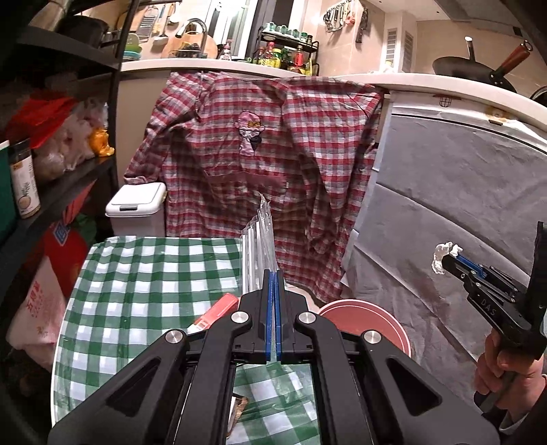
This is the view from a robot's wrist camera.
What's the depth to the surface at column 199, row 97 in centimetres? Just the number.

61.8

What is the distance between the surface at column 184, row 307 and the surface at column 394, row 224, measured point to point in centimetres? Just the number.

49.6

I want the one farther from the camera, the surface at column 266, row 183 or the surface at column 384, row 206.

surface at column 266, row 183

